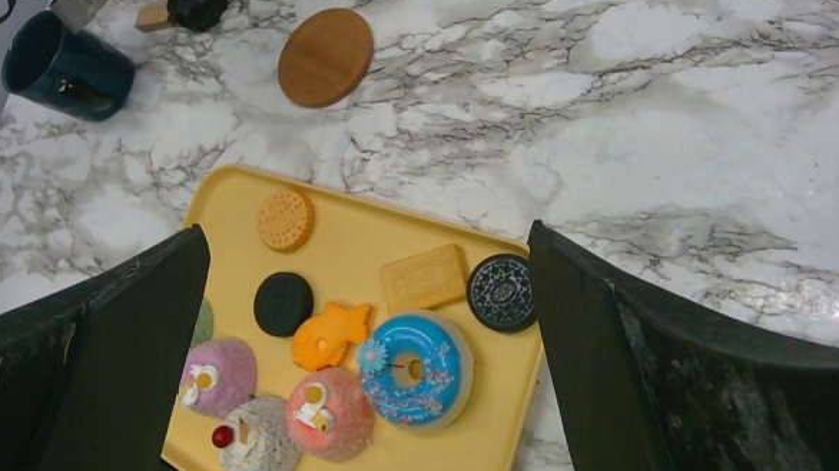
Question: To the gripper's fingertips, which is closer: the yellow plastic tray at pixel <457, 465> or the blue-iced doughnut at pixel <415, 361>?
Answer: the blue-iced doughnut

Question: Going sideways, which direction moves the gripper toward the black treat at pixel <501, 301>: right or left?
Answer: right

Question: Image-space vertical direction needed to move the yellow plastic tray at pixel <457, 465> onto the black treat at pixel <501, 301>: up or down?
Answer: up

